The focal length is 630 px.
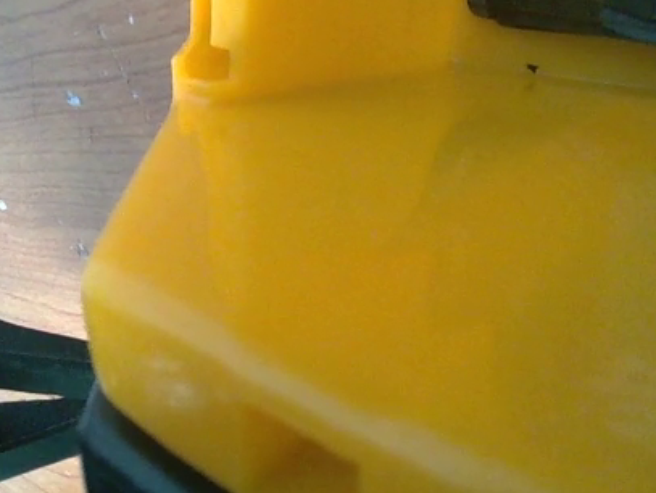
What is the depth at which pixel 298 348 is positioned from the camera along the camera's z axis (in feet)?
0.17

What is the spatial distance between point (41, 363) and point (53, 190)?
0.08m

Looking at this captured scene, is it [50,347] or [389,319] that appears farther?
[50,347]

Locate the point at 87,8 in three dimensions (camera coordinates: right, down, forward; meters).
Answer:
(-0.059, -0.059, 0.151)

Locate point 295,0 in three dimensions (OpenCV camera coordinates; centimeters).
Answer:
(-0.4, -3.1, 7.9)

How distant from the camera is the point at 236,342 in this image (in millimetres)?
51

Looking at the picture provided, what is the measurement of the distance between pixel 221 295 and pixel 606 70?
67 millimetres

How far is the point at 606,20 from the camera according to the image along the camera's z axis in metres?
0.08

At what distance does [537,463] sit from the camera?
4.3cm

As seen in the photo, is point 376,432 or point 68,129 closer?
point 376,432

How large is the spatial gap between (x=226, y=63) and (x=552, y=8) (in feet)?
0.15

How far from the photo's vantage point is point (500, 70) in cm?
9.7

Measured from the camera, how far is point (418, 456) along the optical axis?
0.04 metres

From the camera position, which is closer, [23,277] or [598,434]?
[598,434]

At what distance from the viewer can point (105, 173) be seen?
16.8 centimetres

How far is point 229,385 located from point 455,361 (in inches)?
0.70

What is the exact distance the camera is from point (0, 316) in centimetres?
24.1

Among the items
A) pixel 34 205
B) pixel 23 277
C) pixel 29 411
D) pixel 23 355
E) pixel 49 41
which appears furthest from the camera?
pixel 23 277

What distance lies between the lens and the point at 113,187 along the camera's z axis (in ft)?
0.55

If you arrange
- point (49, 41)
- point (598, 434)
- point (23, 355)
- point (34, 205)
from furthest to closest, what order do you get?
point (34, 205) → point (49, 41) → point (23, 355) → point (598, 434)

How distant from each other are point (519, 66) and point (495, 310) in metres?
0.06

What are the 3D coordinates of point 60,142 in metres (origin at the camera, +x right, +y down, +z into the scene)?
(-0.077, -0.030, 0.177)

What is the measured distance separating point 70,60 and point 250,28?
0.10m
